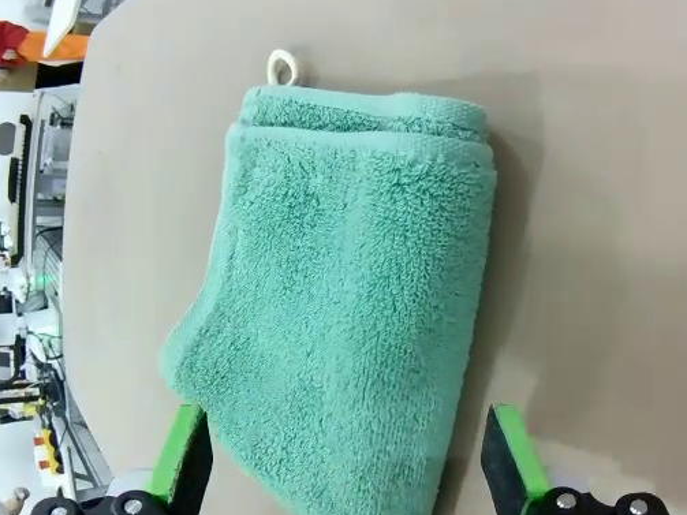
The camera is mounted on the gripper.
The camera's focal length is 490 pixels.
### So how far away from us is the spot at (578, 103) in this picture?
[a] 6.3cm [b] 13.5cm
b

### dist the towel located at (351, 327) to the spot at (53, 332)?
[a] 107.2cm [b] 66.8cm [c] 276.0cm [d] 172.0cm
d

### Is the towel located at (351, 327) less than 32cm away from where the picture was taken?
[a] Yes [b] No
a

### Roughly how far is the small white loop tag located at (280, 66) from the spot at (249, 25) in the actual scene?
[a] 5.9cm [b] 2.8cm [c] 1.3cm
a

### Can you tell me whether the small white loop tag located at (280, 66) or the spot at (149, 170) is closer to the camera?
[a] the small white loop tag located at (280, 66) [b] the spot at (149, 170)
a

### Please identify which of the spot at (249, 25) and the spot at (350, 153) is nearest the camera.
[a] the spot at (350, 153) [b] the spot at (249, 25)
a

### Tell me the distance from the viewpoint to the spot at (53, 332).
[a] 152.5cm [b] 245.6cm
a

### Tell me how far into the scene the spot at (504, 66) sits, measured from the camera.
[a] 33.0cm [b] 70.8cm [c] 15.4cm
c

